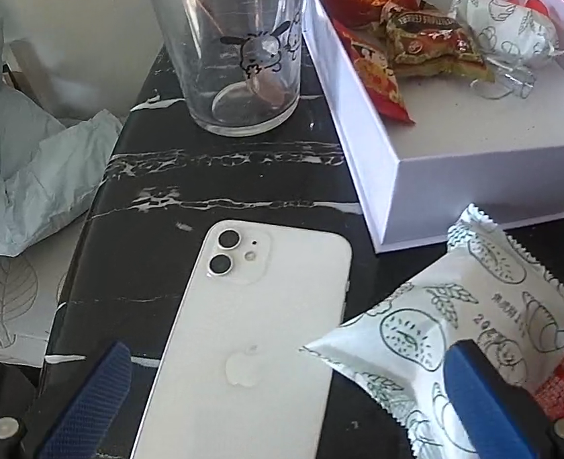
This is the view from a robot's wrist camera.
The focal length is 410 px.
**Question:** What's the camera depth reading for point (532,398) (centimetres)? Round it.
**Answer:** 8 centimeters

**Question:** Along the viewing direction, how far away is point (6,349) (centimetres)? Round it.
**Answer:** 49 centimeters

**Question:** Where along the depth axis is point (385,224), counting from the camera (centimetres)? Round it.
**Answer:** 18 centimeters

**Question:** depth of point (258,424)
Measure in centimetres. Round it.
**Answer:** 15 centimeters

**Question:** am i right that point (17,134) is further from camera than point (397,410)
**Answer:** yes

